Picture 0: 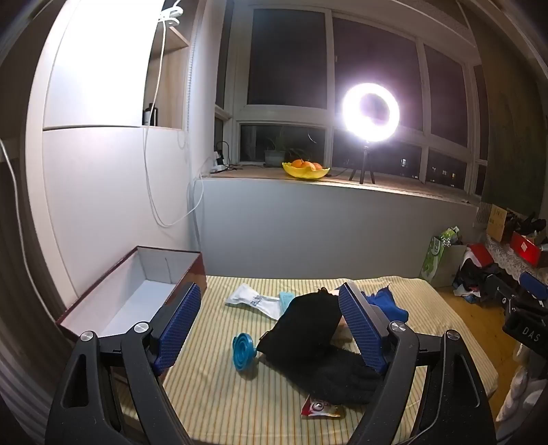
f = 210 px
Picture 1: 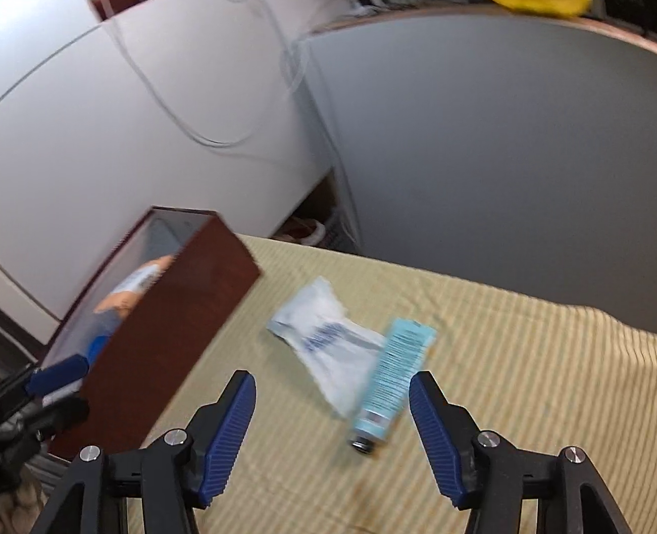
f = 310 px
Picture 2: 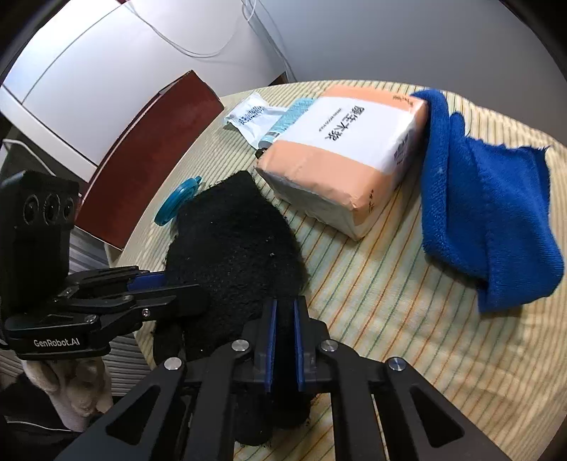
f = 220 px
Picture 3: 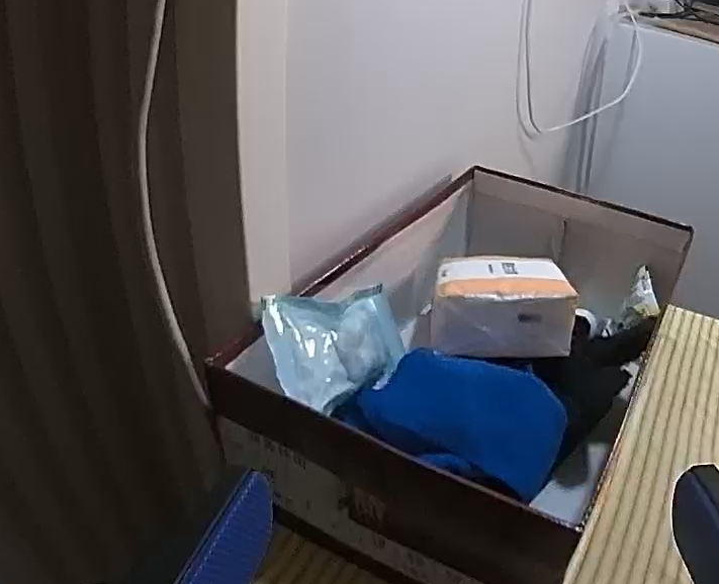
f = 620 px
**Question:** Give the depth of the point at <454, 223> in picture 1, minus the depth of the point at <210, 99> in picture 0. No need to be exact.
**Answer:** -0.21 metres.

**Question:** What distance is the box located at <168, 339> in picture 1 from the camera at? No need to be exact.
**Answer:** 0.26 metres.

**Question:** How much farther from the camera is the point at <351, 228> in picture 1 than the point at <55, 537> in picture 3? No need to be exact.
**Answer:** 0.45 metres.

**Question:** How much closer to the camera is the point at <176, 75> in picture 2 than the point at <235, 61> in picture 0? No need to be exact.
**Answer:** 0.79 metres.

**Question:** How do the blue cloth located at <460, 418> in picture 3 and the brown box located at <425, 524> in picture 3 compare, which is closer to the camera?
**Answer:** The brown box.

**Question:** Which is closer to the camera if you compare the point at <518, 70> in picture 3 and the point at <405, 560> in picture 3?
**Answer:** The point at <405, 560> in picture 3.

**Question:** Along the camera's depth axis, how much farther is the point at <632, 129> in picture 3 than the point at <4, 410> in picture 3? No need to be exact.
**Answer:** 0.43 metres.

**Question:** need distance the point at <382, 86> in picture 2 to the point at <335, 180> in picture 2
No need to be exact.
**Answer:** 0.18 metres.

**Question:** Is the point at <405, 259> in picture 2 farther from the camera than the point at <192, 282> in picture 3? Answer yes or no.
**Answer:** No.

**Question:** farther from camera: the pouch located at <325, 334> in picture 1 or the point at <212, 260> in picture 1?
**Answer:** The point at <212, 260> in picture 1.

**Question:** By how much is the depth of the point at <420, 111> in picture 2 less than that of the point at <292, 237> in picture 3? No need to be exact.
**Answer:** 0.24 metres.

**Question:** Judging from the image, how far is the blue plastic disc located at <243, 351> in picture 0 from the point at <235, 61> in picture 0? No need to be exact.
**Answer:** 1.64 metres.

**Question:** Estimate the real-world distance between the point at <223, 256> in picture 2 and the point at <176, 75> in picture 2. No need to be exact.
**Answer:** 0.51 metres.

